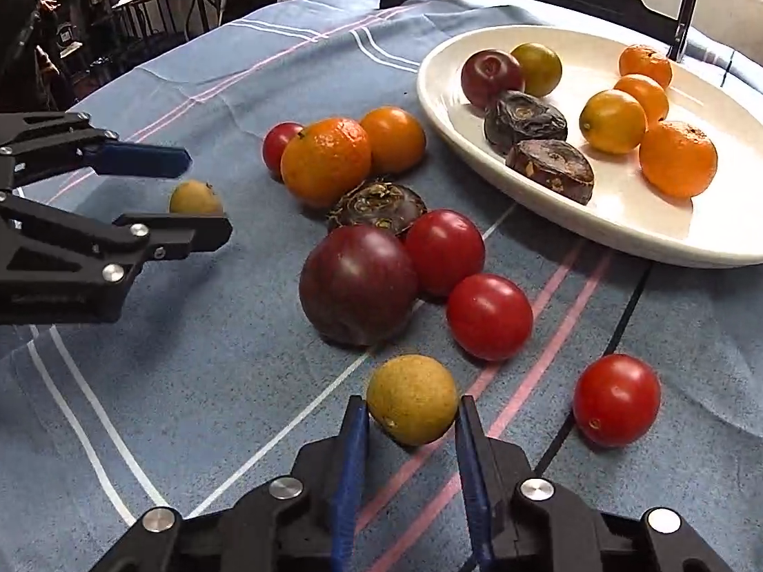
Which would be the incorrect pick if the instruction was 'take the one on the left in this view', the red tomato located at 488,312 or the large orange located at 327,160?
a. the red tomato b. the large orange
a. the red tomato
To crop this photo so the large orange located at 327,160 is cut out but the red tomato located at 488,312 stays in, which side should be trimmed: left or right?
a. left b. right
a. left
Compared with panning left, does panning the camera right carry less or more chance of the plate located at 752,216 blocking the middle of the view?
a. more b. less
a. more
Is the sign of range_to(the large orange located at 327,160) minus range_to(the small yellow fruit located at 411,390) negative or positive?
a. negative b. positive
b. positive
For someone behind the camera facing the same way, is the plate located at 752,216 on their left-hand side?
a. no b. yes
a. no
